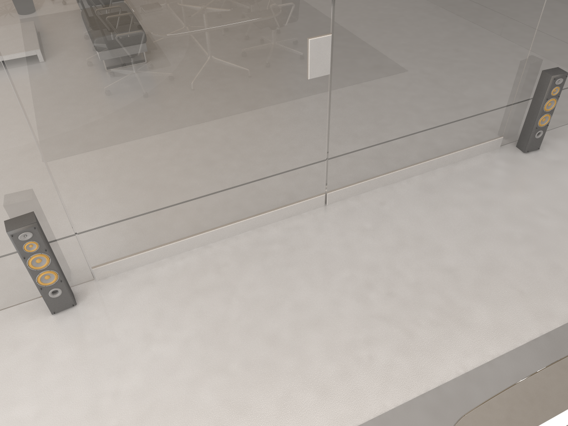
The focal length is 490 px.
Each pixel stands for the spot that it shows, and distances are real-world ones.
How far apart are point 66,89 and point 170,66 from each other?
0.53 metres

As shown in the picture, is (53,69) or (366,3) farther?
(366,3)

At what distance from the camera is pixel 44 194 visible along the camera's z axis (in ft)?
8.94

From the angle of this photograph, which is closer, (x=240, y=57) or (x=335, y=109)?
(x=240, y=57)

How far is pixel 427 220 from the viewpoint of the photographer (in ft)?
11.8

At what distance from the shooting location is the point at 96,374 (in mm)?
2730

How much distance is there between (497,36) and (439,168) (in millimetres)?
1086

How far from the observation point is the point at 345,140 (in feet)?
11.3

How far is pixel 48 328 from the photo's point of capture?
2.97 metres

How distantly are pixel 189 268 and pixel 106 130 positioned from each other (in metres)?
1.10

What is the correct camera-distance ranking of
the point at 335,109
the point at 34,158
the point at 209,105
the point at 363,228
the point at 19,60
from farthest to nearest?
the point at 363,228
the point at 335,109
the point at 209,105
the point at 34,158
the point at 19,60

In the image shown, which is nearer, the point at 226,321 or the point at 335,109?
the point at 226,321

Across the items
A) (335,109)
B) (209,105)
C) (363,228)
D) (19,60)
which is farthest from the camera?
(363,228)

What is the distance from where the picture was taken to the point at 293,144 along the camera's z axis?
128 inches

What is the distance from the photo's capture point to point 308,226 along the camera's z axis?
3.58 m

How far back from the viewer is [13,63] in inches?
88.8

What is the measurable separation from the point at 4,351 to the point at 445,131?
3.37 meters

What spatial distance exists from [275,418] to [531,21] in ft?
10.4

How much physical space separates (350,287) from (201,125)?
4.50 ft

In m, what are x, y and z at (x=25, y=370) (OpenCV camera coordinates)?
(-1.45, 0.88, 2.76)

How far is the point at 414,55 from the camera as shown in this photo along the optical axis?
10.6ft

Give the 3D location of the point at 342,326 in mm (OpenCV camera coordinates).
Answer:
(348, 675, 2926)

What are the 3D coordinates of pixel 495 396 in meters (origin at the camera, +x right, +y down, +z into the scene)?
(0.78, 0.68, 1.82)
